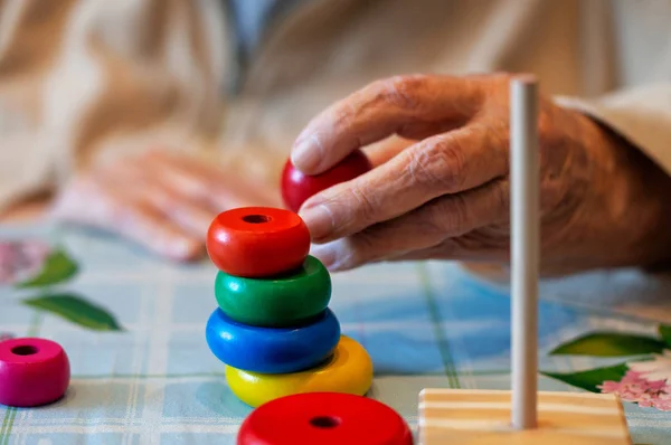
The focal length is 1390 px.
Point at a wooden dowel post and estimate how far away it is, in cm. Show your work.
Position in the image: (523, 247)
Edge pixels: (523, 76), (523, 428)
Span in pixels = 428 - 76 = 352 px
Actual span ≈ 11.9 cm
Distance from the camera = focal length × actual span / span in pixels = 1390 × 11.9 / 352 = 47.0 cm
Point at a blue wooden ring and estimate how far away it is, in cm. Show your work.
Position in the image: (272, 343)
Edge pixels: (207, 343), (337, 343)
Span in pixels = 337 - 207 = 130 px
Actual span ≈ 5.1 cm
Distance from the camera = focal length × actual span / span in pixels = 1390 × 5.1 / 130 = 54.5 cm
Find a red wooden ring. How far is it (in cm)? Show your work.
Position in the image: (257, 242)
Edge pixels: (207, 242), (309, 240)
Span in pixels = √((309 - 207)² + (242 - 240)²) = 102 px
Actual span ≈ 4.0 cm
Distance from the camera = focal length × actual span / span in pixels = 1390 × 4.0 / 102 = 54.5 cm
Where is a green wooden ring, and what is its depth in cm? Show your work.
Position in the image: (275, 295)
Edge pixels: (217, 302), (330, 290)
Span in pixels = √((330 - 217)² + (302 - 290)²) = 114 px
Actual span ≈ 4.5 cm
Distance from the camera = focal length × actual span / span in pixels = 1390 × 4.5 / 114 = 54.9 cm
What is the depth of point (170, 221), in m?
0.823
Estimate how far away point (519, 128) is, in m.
0.461
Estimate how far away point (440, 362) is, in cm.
62.0
